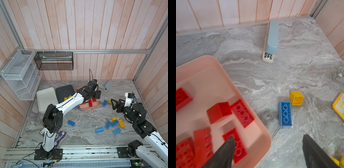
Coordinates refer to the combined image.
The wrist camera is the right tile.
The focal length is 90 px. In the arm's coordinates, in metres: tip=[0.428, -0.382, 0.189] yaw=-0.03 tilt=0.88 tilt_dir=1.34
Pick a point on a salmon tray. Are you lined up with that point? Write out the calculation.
Salmon tray: at (202, 78)
Where the gripper would land if it went straight down: (252, 133)
Offset right in the image: about -0.144 m
Offset up in the image: about 0.132 m
Image right, in the arm's axes = (cos(yaw), sin(yaw)) = (cos(-0.03), sin(-0.03)) = (1.000, -0.030)
Image up, in the arm's axes = (-sin(yaw), cos(yaw)) = (0.030, 1.000)
Move = offset right * image right + offset up * image up = -0.144 * (1.000, -0.030) + 0.132 * (0.030, 1.000) = (-0.140, 0.136) m
New position = tip + move = (0.428, -0.382) + (-0.140, 0.136) = (0.288, -0.246) m
Length of the move = sqrt((-0.140)^2 + 0.136^2) = 0.195 m
Lined up (within 0.02 m)? 0.195 >= 0.02, so no
